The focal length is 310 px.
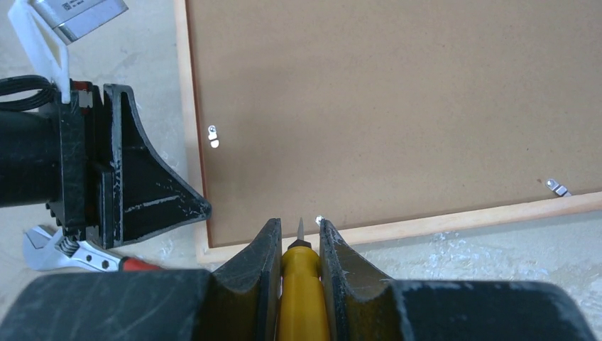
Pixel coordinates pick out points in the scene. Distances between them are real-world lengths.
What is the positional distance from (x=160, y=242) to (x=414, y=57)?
0.312 metres

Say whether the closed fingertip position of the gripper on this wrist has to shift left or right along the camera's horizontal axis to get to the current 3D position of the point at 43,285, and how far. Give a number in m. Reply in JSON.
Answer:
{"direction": "left", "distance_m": 0.027}

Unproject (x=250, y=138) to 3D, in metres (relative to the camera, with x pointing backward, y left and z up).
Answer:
(-0.307, 0.056, 0.036)

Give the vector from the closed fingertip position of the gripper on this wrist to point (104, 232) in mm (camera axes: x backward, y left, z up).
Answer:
(-38, 122, -9)

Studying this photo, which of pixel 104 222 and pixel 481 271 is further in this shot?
pixel 481 271

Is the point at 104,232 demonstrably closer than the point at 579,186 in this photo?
Yes

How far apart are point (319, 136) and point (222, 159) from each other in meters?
0.101

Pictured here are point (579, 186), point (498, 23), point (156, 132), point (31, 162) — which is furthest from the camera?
point (156, 132)

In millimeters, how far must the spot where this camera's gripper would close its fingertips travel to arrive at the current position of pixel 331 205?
140

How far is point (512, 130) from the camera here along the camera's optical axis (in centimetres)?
26.6

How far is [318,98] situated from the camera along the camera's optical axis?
299mm

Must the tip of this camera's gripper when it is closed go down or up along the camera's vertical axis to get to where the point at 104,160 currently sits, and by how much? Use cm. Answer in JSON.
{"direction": "up", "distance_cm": 3.5}

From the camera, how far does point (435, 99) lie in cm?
28.0

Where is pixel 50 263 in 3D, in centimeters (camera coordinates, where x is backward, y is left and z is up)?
(-32.1, 27.1, -9.3)

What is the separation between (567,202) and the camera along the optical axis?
253mm

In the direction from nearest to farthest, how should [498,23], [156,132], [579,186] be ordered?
1. [579,186]
2. [498,23]
3. [156,132]

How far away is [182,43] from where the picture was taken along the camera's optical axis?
32.9 centimetres

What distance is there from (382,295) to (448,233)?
0.270 meters

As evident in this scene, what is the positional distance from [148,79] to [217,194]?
15.9 centimetres

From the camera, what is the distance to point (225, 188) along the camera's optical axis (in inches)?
12.16

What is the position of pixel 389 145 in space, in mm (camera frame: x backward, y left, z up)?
(-282, -75, 26)

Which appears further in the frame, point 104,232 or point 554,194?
point 554,194

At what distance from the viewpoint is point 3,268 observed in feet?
1.136

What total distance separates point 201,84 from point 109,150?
0.162m

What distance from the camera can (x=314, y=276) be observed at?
0.080 metres

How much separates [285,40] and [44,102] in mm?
210

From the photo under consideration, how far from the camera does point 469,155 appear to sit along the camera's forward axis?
0.884 ft
